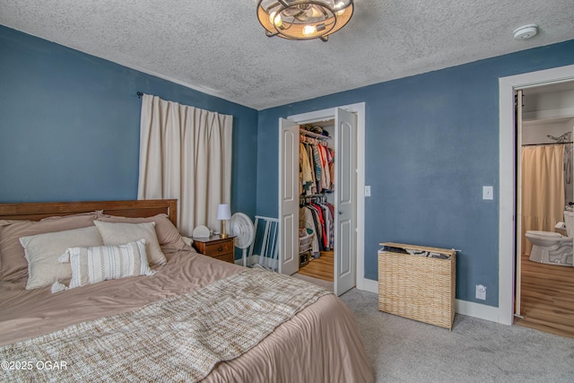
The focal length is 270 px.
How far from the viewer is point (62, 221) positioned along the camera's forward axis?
6.73ft

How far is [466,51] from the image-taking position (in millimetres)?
2387

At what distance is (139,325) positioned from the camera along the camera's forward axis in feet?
3.94

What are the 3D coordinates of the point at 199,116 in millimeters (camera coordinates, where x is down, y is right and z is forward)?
(-931, -1080, 3330)

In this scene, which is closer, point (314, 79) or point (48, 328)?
point (48, 328)

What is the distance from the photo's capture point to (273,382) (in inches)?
40.9

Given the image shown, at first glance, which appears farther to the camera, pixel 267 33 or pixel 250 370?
pixel 267 33

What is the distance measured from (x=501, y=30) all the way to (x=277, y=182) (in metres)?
2.88

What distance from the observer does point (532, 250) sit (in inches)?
172

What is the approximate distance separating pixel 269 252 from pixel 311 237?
774 mm

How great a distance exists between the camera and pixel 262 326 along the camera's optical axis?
1.19 metres

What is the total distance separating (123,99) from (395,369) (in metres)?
3.31

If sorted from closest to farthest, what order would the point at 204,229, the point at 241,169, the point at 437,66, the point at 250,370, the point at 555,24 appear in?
1. the point at 250,370
2. the point at 555,24
3. the point at 437,66
4. the point at 204,229
5. the point at 241,169

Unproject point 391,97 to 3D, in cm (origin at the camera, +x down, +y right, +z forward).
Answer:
(-107, 119, 307)

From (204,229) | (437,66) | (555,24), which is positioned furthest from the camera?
(204,229)

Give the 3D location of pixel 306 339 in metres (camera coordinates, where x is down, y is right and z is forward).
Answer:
(0.69, 0.09, 1.25)

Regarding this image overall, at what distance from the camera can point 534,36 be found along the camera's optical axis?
2121mm

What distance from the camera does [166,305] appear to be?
1427mm

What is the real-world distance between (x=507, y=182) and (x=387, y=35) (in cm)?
169

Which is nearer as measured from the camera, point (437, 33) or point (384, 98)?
point (437, 33)

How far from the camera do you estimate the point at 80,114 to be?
2.43m

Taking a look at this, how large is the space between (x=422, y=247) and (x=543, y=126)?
164 inches

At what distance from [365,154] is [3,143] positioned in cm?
333
